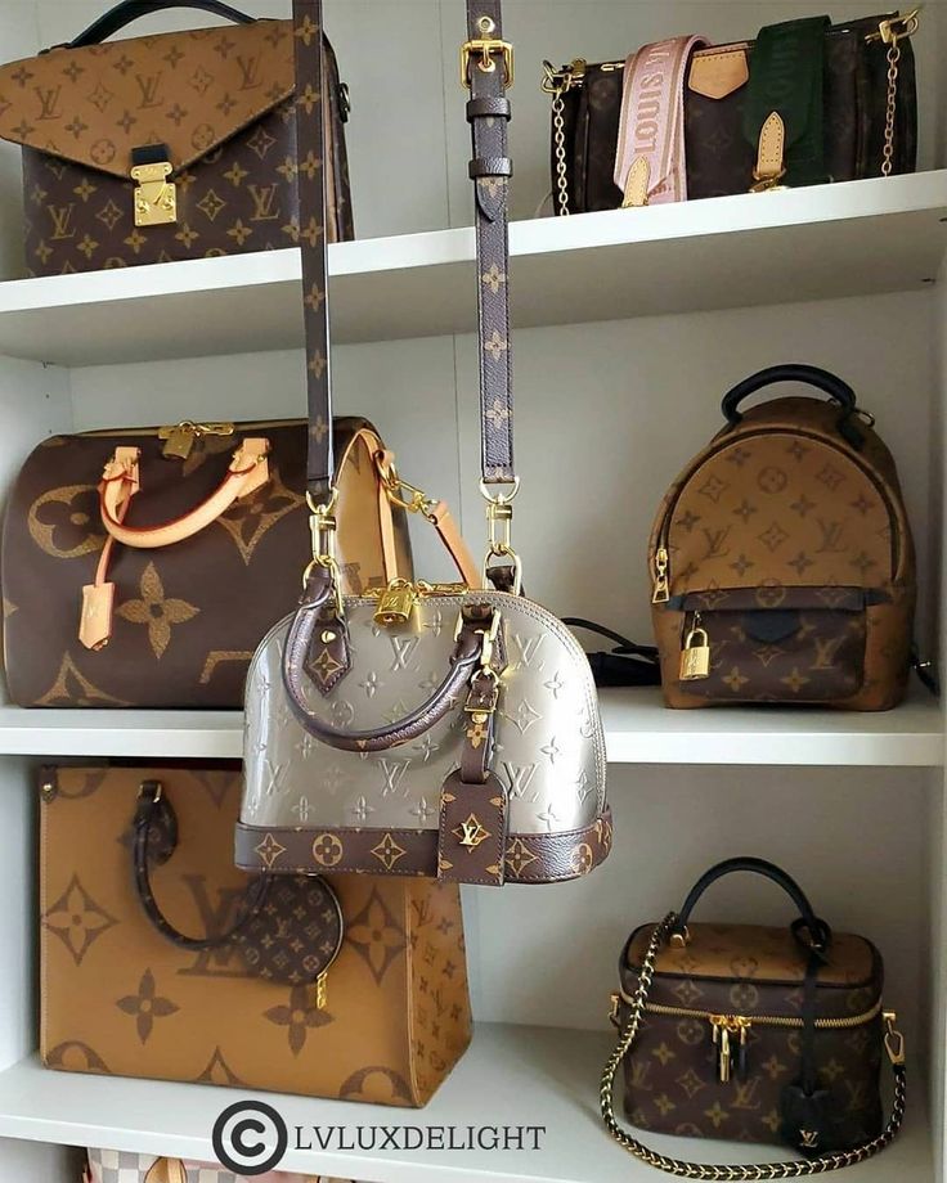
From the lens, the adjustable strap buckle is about 114.0 cm away.
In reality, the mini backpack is 18.1 cm wide.
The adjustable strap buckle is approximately 3.4 cm in width.
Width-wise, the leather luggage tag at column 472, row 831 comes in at 4.1 cm.
